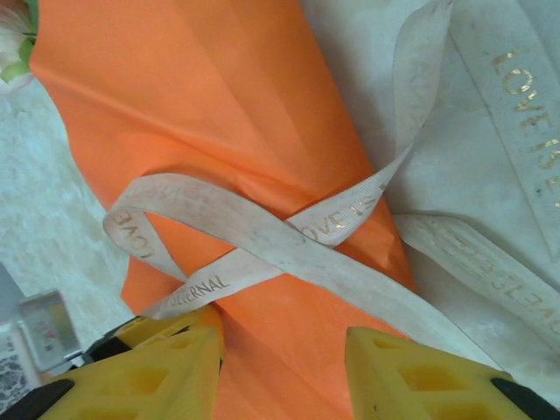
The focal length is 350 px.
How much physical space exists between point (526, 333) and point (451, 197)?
80 mm

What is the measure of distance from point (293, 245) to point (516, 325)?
0.391ft

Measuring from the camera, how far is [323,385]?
213mm

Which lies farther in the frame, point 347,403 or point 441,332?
point 347,403

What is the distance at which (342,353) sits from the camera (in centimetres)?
19.4

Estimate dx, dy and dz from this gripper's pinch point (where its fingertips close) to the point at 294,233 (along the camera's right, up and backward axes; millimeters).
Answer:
(6, 26, -74)

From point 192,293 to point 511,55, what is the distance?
20.5 cm

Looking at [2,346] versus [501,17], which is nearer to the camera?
[501,17]

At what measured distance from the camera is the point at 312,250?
6.57 inches

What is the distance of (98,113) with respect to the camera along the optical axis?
17.4 centimetres

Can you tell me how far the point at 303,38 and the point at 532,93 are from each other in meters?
0.093

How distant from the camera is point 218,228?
178 mm

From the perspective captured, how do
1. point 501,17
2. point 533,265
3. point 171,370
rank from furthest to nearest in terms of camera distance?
point 533,265 > point 501,17 > point 171,370

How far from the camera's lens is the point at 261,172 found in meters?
0.160

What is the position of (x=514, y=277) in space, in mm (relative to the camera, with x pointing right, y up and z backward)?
(112, -31, -163)

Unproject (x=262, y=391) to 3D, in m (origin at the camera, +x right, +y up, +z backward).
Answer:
(-0.014, -0.140, -0.269)

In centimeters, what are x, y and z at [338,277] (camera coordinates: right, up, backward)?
(2.9, -3.2, -17.1)

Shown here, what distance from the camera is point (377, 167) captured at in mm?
177

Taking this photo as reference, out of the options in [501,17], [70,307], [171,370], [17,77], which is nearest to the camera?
[171,370]

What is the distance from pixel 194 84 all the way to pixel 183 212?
0.211 feet

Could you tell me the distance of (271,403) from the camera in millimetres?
270

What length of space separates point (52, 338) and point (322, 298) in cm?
15.9

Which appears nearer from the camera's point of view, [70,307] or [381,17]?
[381,17]

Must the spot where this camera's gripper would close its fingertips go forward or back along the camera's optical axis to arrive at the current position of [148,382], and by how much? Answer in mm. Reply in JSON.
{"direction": "back", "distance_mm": 21}

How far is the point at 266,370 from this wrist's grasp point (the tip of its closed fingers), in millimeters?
177

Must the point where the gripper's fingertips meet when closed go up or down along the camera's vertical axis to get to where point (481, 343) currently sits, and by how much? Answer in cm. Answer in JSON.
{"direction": "down", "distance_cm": 3.5}

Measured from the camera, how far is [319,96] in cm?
14.7
